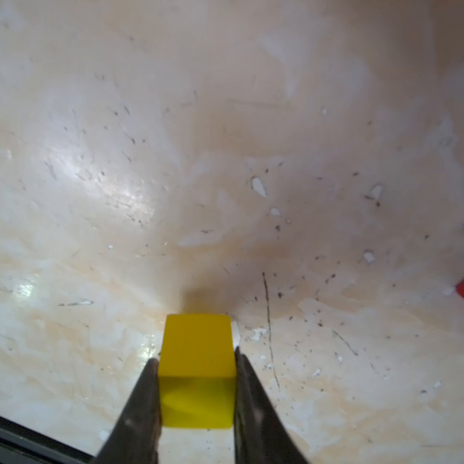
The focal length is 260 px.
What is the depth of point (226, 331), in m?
0.10
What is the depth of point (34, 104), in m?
0.09
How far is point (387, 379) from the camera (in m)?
0.12
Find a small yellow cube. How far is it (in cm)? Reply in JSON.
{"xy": [197, 372], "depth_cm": 8.5}
